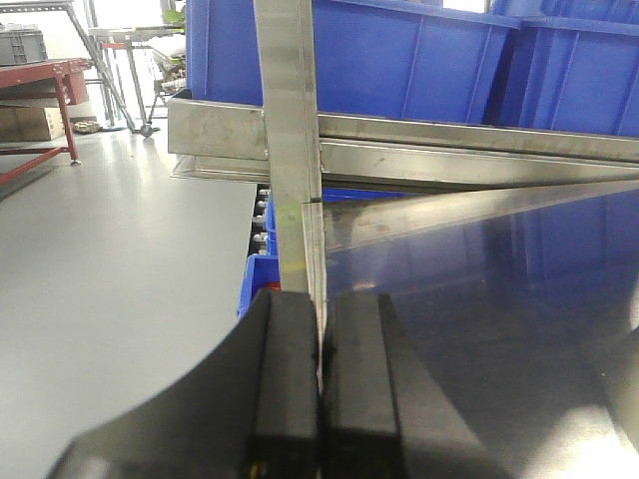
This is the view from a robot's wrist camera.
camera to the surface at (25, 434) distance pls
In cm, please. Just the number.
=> 117.9
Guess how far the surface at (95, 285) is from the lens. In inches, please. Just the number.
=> 69.4
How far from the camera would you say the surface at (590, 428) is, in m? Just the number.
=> 0.253
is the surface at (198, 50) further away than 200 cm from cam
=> No.
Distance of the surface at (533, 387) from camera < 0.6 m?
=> Yes.
